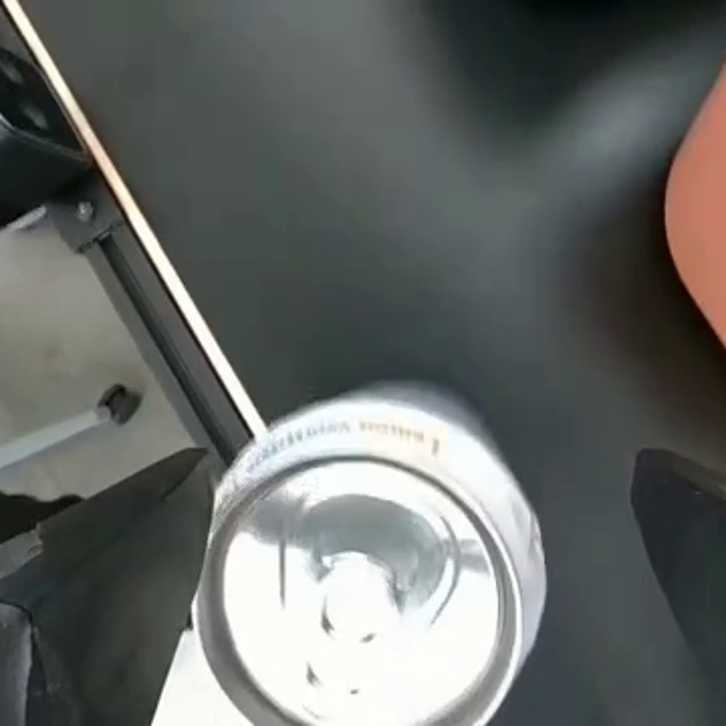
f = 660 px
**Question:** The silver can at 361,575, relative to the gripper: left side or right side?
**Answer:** Going by the photo, left.

